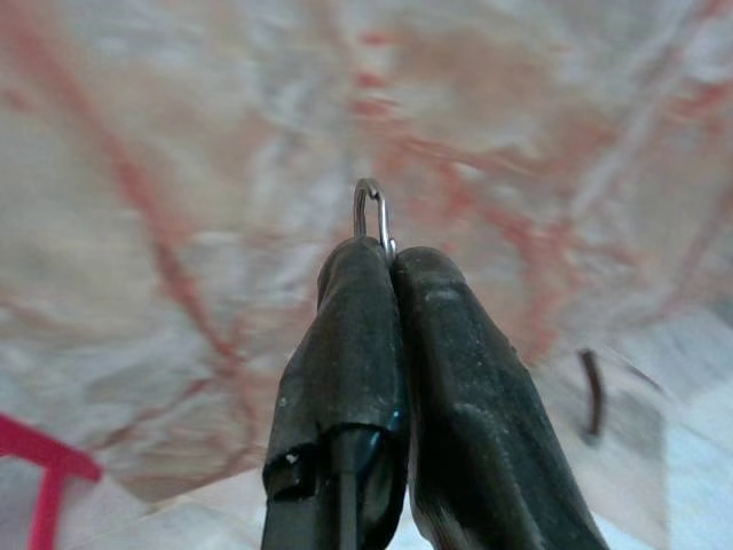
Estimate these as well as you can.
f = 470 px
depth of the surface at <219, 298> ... 33.5 cm
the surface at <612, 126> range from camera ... 37.2 cm
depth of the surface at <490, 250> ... 41.6 cm
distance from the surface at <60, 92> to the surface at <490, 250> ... 33.0 cm
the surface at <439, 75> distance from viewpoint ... 28.7 cm
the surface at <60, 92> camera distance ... 22.1 cm
